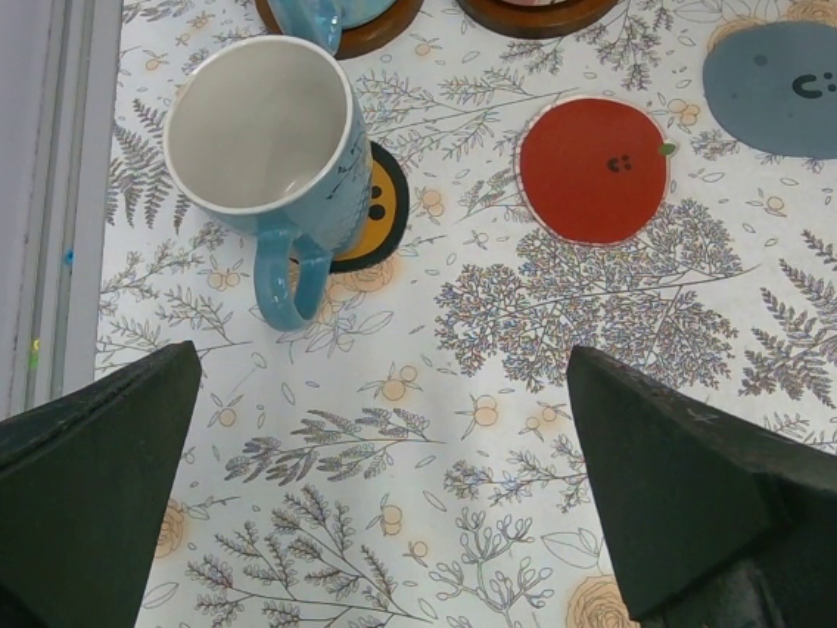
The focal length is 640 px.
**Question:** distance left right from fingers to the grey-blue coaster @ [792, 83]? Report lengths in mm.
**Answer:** 217 mm right

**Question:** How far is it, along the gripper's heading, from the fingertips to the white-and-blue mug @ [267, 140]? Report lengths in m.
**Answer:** about 0.183 m

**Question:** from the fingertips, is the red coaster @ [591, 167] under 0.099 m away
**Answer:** no

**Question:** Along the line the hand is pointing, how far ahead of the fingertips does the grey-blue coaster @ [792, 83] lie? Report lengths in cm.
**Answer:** about 21.5 cm

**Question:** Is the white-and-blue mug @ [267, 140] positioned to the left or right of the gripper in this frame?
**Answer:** left

